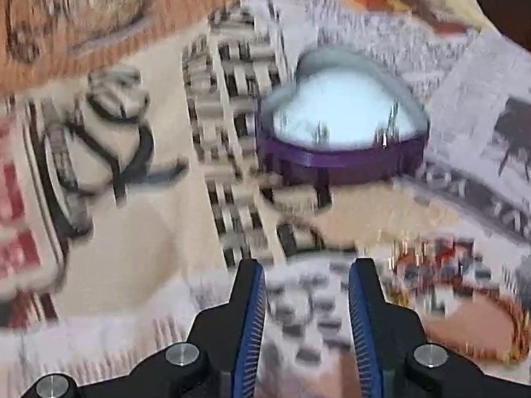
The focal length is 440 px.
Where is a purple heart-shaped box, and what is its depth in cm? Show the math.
Position in the image: (321, 166)
Opposite edges: (256, 116), (427, 116)
Size in the image = 427 - 256 = 171 px
Actual size: about 10.0 cm
Distance from the camera = focal length * actual size / size in the image = 440 * 10.0 / 171 = 25.7 cm
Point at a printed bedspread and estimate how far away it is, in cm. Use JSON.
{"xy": [78, 191], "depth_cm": 24.5}
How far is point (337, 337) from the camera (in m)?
0.177
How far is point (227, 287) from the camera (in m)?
0.187
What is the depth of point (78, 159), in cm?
25.8
